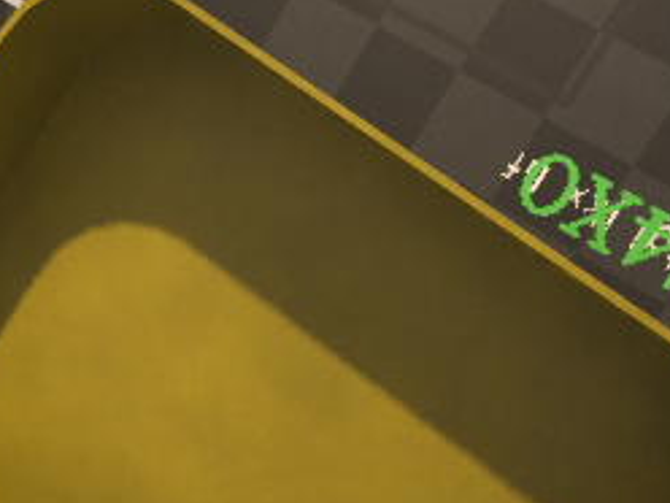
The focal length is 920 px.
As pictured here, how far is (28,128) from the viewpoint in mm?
255

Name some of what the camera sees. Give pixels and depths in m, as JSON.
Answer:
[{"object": "tray", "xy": [268, 423], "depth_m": 0.252}]

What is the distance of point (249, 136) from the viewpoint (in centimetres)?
25.3

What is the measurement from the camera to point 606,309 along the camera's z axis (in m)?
0.238

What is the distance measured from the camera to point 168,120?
0.843ft

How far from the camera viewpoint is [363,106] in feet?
0.825

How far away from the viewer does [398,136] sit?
250 millimetres

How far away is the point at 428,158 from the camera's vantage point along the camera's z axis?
24.9cm

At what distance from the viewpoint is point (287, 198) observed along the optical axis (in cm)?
25.1
